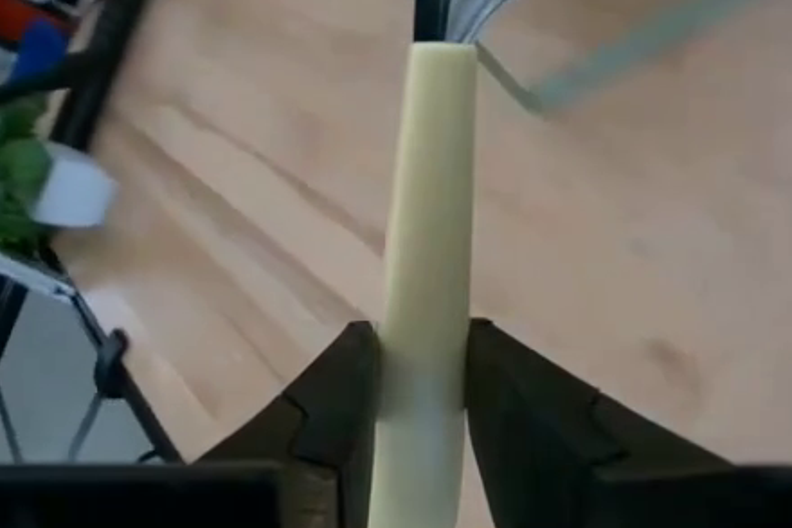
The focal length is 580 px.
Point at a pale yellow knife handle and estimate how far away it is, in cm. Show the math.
Position in the image: (418, 455)
Edges: (385, 303), (468, 307)
Span in pixels = √((468 − 385)² + (307 − 303)²) = 83 px
Real span ≈ 1.4 cm
Distance = focal length × real span / span in pixels = 580 × 1.4 / 83 = 9.8 cm
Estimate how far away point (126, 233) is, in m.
0.573
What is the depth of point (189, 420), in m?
0.453
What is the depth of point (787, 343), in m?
0.222
